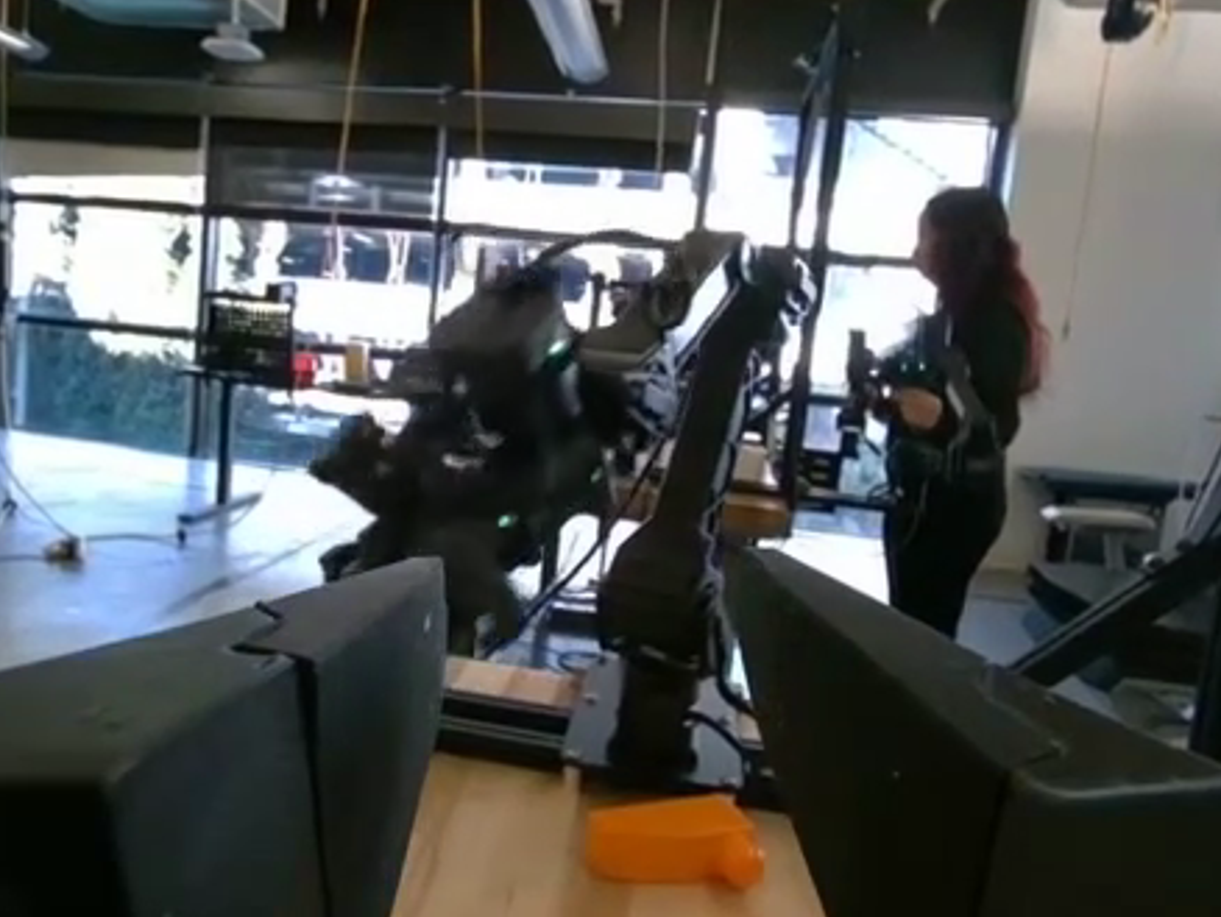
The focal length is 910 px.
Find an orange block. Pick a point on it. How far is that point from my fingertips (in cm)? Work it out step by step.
Where the fingertips would meet: at (589, 592), depth ≈ 11.0 cm
Orange block: at (678, 840), depth ≈ 54.0 cm
Ahead = object depth - fingertip depth = 54.0 - 11.0 = 43.0 cm
Right of the fingertips ≈ 9.4 cm
Down from the fingertips ≈ 22.5 cm
Total distance = √(ahead² + right² + down²) = √(43.0² + 9.4² + 22.5²) = 49.4 cm
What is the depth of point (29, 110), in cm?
461.4
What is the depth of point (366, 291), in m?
4.436
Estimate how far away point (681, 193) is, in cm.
430.0
